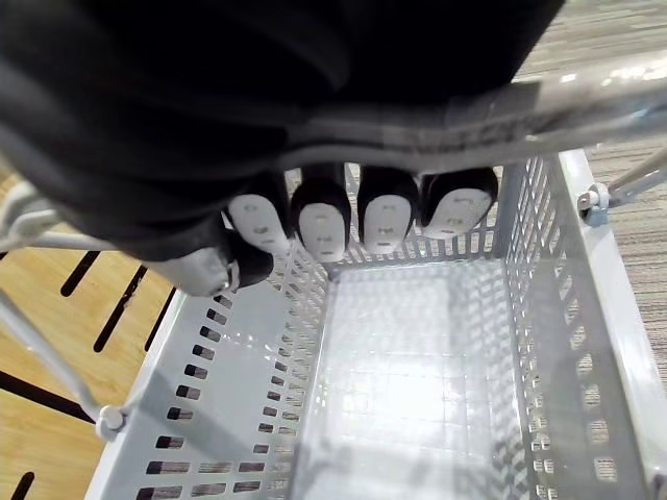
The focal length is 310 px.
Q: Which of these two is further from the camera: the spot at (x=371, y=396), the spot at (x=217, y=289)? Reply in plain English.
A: It's the spot at (x=371, y=396).
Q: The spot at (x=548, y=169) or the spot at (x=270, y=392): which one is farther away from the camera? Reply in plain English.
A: The spot at (x=270, y=392), I'd say.
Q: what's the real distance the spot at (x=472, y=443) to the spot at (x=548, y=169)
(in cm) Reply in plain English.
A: The distance is about 23.4 centimetres.
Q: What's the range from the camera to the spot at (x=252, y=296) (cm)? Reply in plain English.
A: I'd say 27.2 centimetres.
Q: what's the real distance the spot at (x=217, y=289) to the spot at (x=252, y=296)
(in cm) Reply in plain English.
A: Best guess: 17.8 centimetres.
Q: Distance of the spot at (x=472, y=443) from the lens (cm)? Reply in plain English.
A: 27.5 centimetres from the camera.
